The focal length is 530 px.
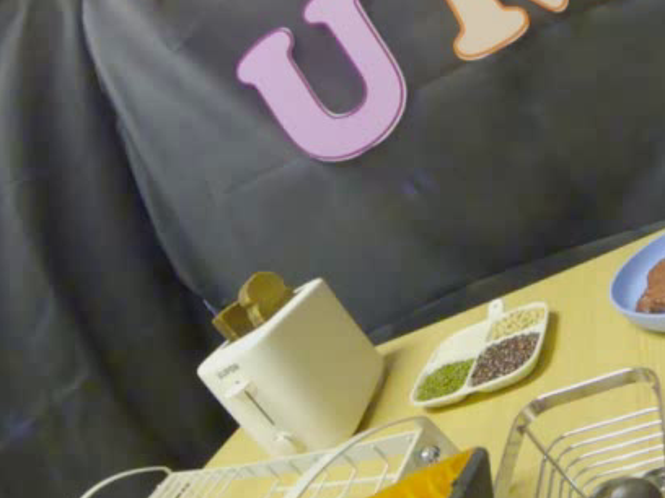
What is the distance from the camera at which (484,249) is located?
83.8cm

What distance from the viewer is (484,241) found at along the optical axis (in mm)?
832

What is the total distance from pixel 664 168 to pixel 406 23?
46.8 cm

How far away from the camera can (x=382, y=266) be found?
94.9 centimetres

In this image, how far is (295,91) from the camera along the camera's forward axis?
910 millimetres

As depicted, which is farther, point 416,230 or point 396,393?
point 416,230

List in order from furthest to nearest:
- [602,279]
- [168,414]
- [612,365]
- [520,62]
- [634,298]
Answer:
[168,414] → [520,62] → [602,279] → [634,298] → [612,365]

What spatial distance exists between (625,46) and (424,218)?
44.0 centimetres

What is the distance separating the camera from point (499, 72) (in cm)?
71.0

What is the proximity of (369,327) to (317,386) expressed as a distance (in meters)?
0.461

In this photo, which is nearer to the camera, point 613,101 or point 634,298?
point 634,298

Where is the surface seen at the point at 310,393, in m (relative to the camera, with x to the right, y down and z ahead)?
(-0.033, 0.168, 0.552)

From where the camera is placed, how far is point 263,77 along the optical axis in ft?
3.069

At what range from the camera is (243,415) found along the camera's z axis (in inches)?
22.33

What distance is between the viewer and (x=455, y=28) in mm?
720

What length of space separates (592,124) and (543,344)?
15.52 inches

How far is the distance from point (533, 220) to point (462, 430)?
45.9 centimetres

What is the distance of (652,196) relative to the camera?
2.135 feet

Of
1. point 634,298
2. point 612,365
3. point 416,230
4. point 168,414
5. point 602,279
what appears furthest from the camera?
point 168,414

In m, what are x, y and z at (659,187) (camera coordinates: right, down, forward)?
(0.450, -0.104, 0.640)

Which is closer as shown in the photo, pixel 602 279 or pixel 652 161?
pixel 602 279

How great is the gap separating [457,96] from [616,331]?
0.496 metres

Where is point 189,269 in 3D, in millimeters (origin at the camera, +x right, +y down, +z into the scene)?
(-325, 47, 1153)
